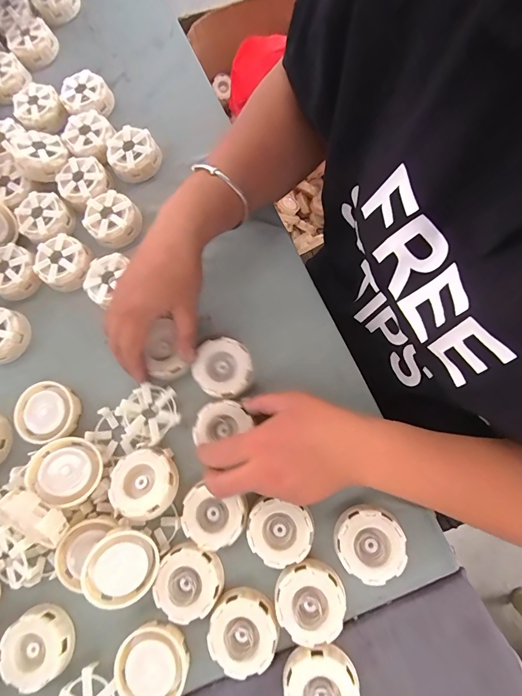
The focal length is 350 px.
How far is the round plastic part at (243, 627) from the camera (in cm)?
31.8
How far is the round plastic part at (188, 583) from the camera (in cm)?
32.6
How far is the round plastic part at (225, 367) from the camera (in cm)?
37.5
